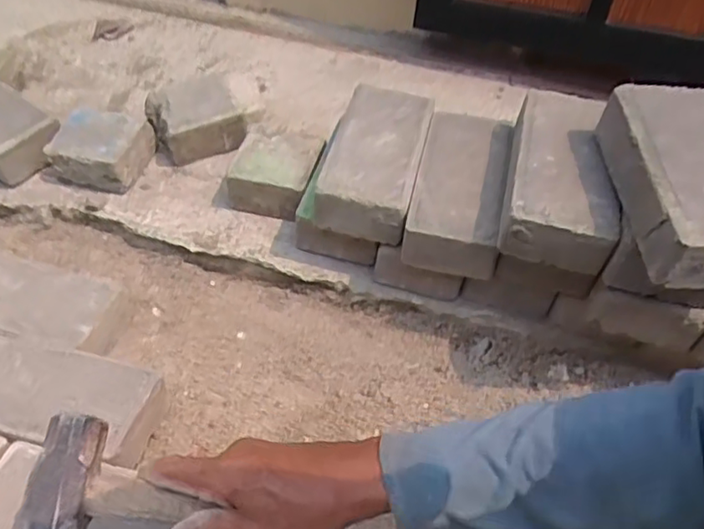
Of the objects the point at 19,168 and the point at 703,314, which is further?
the point at 19,168

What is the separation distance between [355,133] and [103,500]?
47.9 centimetres

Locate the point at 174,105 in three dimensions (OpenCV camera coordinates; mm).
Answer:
(-238, -213, 844)

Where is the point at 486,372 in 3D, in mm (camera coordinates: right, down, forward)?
(157, 127, 740)

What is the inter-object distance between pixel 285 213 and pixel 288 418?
262 mm

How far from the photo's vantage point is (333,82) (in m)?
0.97

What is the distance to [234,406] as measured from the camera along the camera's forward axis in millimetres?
686

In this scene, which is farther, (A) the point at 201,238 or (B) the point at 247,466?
(A) the point at 201,238

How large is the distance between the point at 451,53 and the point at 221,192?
0.50 m

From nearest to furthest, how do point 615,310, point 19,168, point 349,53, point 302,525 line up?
point 302,525
point 615,310
point 19,168
point 349,53

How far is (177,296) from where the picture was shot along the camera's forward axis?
31.27 inches

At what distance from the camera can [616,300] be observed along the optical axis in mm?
637

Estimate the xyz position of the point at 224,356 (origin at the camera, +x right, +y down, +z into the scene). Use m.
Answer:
(-0.148, 0.107, 0.733)

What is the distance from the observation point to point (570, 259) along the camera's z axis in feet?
2.06

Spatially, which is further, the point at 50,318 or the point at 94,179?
the point at 94,179

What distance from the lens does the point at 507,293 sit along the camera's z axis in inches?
29.23

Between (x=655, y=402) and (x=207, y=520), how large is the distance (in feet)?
0.94

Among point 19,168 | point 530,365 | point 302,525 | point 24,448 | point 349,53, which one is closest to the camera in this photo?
point 302,525

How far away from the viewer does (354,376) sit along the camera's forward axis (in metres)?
0.71

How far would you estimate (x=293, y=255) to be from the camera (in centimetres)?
77.8

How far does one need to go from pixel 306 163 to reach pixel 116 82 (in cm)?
38.9

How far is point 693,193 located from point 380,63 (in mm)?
618

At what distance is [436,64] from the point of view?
41.71 inches
